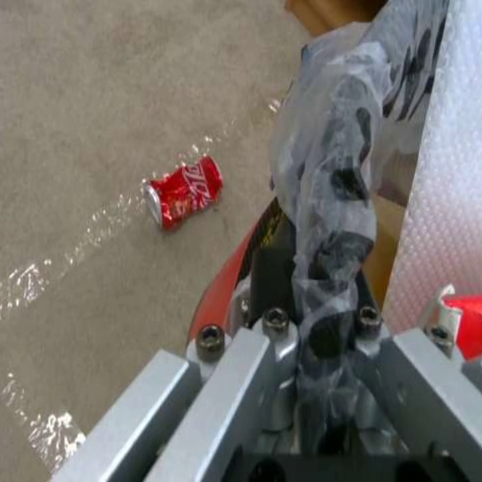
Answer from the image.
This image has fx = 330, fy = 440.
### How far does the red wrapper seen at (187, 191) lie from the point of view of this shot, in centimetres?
55.1

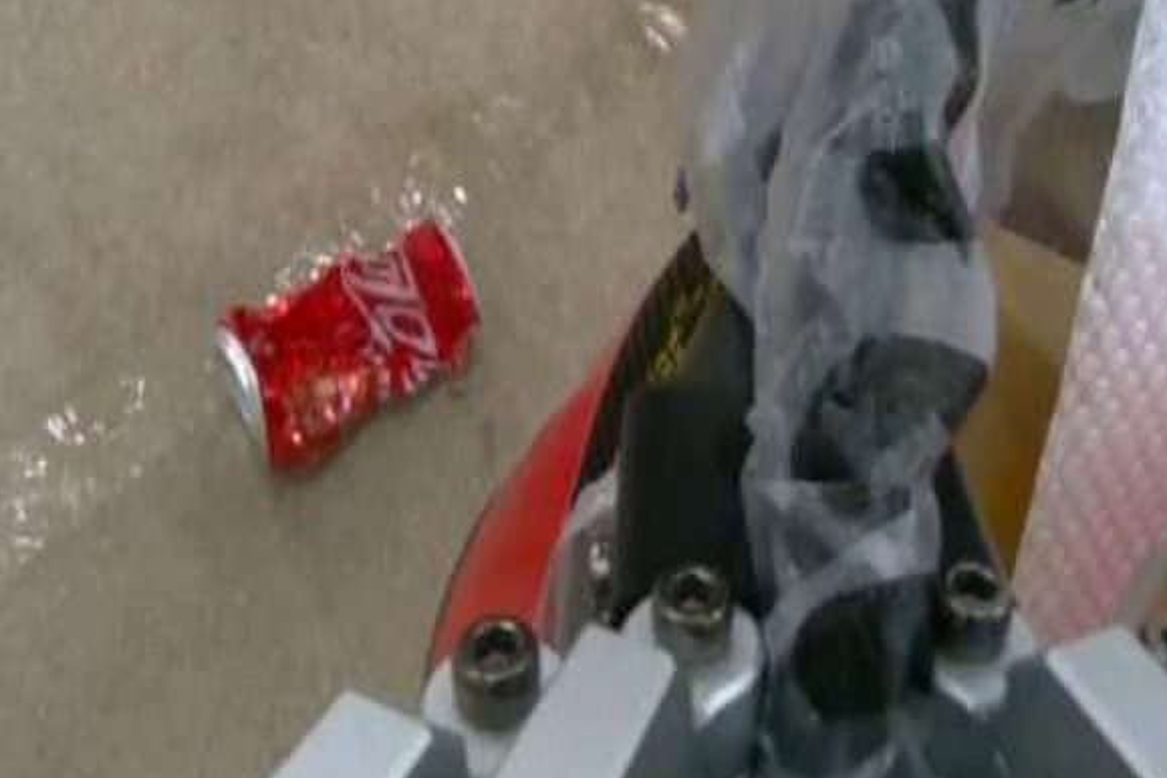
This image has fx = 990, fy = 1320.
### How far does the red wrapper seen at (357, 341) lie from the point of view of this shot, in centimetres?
49.3

